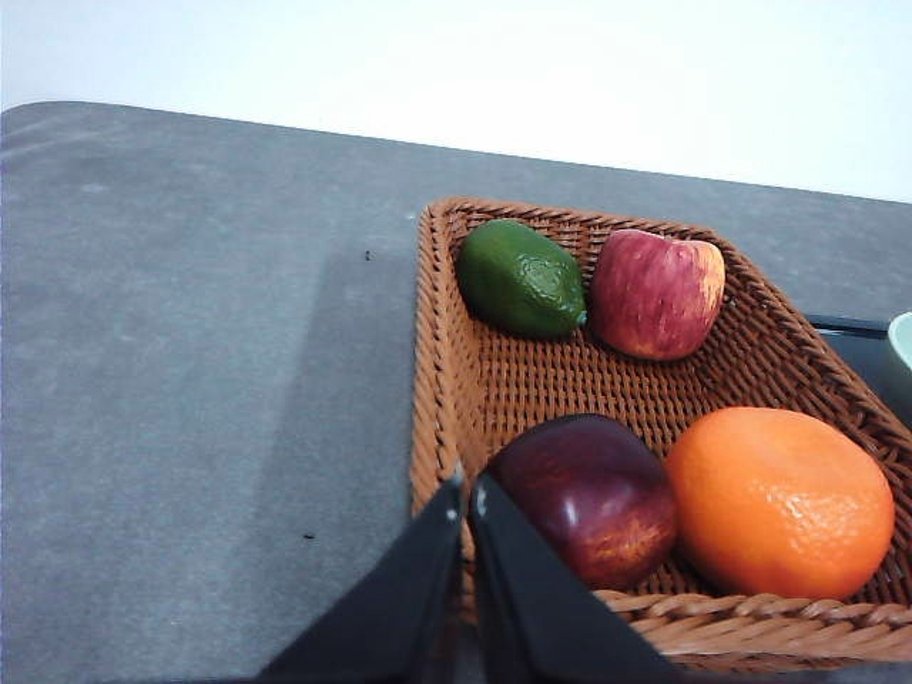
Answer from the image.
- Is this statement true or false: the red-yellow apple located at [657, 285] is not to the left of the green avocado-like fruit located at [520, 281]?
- True.
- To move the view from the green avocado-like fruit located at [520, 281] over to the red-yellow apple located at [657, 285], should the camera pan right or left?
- Right.
